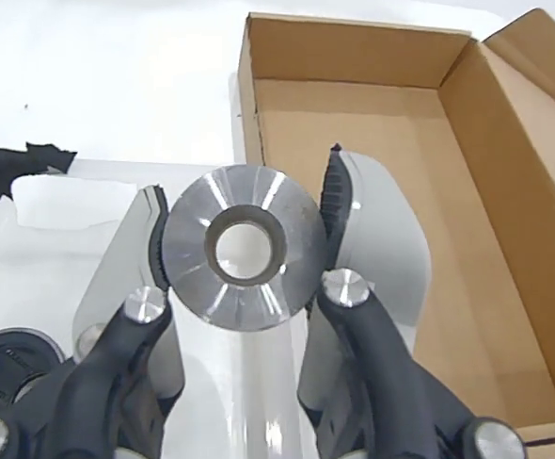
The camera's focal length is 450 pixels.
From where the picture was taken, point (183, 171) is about 23.8cm away.
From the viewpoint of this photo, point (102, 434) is 6.8cm away.
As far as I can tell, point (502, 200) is 37.0cm from the camera.
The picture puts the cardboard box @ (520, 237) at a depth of 35.3cm.
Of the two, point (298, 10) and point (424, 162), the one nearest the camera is point (424, 162).
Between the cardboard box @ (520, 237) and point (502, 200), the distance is 3.5cm.
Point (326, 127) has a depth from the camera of 39.7cm.
